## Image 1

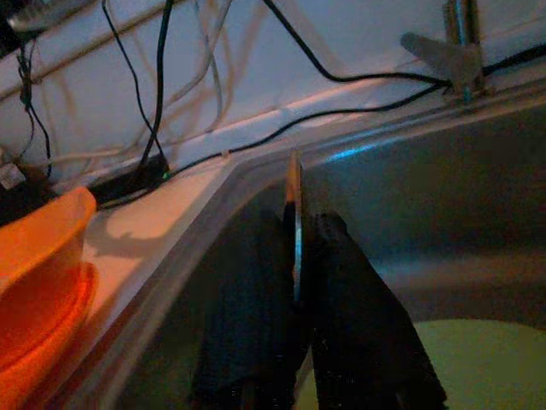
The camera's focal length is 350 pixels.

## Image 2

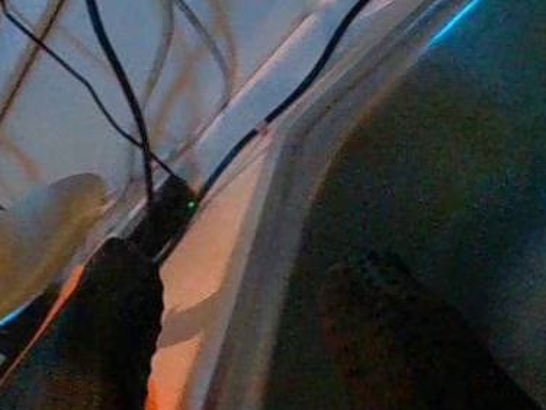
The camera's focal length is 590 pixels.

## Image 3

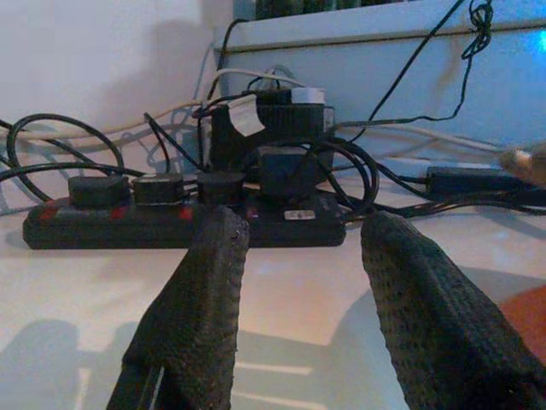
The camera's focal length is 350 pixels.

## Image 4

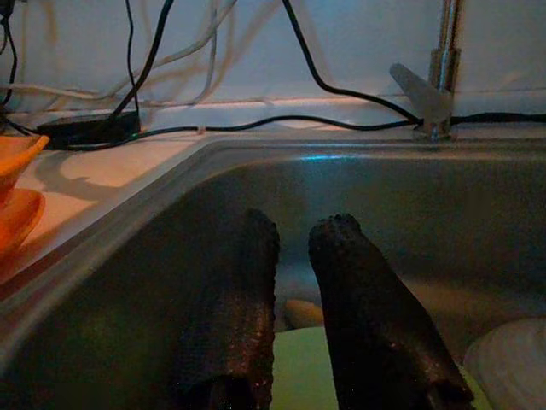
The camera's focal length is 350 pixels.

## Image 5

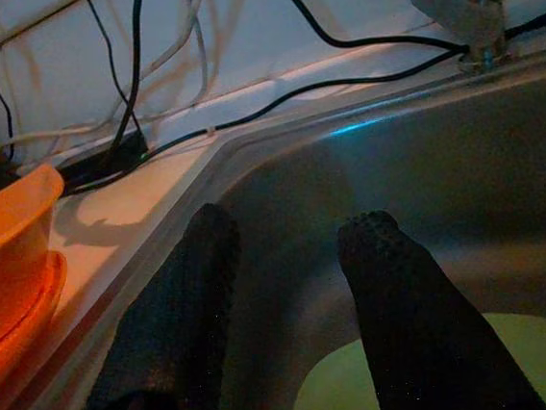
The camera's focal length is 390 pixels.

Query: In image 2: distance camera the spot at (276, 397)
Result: 23.6 centimetres.
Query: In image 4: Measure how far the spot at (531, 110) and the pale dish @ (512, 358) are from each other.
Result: approx 25.8 centimetres
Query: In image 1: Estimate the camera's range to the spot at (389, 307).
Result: I'd say 6.2 centimetres.
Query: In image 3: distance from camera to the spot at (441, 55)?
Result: 43.0 centimetres.
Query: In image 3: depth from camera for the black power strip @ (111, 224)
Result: Depth: 26.9 centimetres.
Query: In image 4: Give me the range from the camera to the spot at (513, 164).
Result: Around 31.0 centimetres.
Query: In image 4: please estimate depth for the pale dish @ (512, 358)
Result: Roughly 27.3 centimetres.
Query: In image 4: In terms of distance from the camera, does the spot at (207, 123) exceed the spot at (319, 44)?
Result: yes
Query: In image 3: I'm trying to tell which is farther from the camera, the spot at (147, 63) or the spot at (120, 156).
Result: The spot at (147, 63), I'd say.
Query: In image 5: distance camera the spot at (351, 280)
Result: About 8.9 centimetres.
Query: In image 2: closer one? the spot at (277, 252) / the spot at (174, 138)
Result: Pretty sure it's the spot at (277, 252).
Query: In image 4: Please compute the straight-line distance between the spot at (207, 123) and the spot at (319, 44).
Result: About 17.9 centimetres.
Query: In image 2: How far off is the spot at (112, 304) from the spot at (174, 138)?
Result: roughly 44.7 centimetres
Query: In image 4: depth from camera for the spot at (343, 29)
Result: It's about 37.8 centimetres away.
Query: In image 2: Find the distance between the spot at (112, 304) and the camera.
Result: The depth is 8.1 centimetres.
